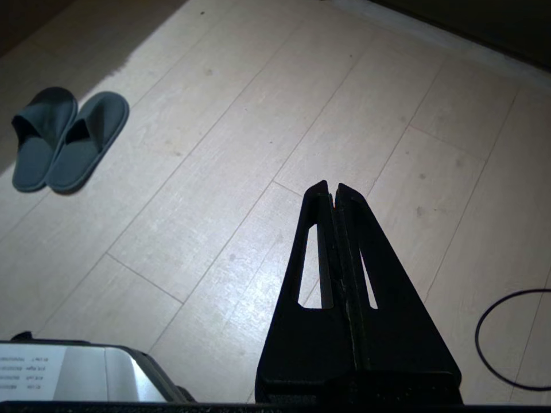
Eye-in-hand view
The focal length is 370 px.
1. In the real world, how long is the slipper @ (92,133)? No need to be exact.
About 0.27 m
2. Hey, how wide's the slipper @ (92,133)? No need to be exact.
About 0.10 m
3. If I'm looking through this camera, how far away is the slipper @ (92,133)? No need to be exact.
About 0.83 m
